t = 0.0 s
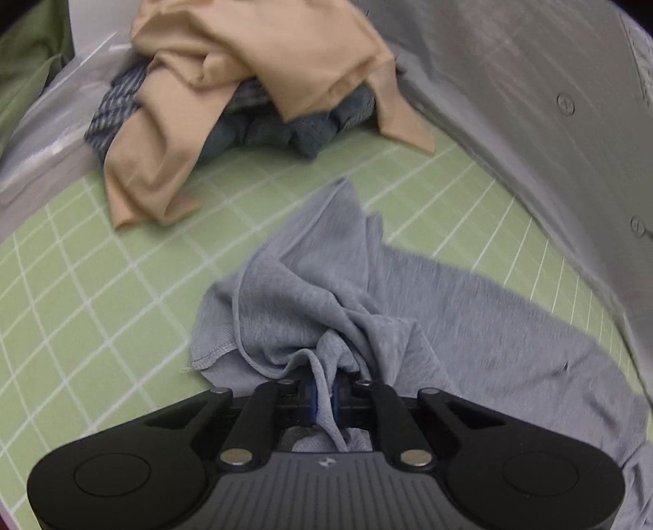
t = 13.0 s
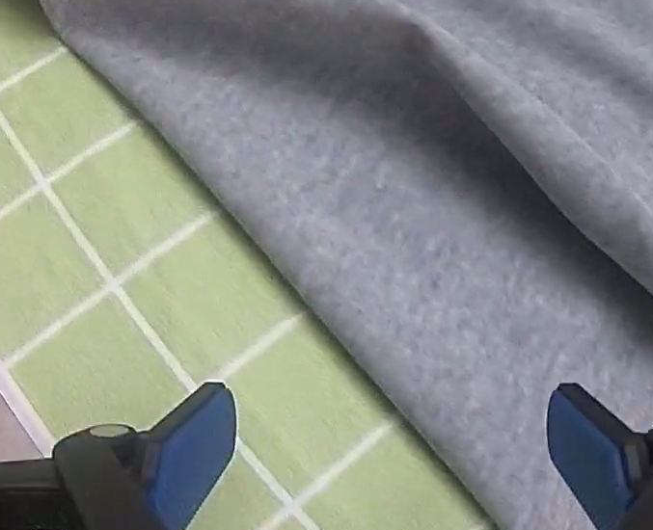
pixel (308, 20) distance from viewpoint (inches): 8.3
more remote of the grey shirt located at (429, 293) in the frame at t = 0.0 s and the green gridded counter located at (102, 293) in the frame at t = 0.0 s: grey shirt
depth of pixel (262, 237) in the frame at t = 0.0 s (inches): 9.0
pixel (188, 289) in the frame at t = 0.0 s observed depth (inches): 7.8
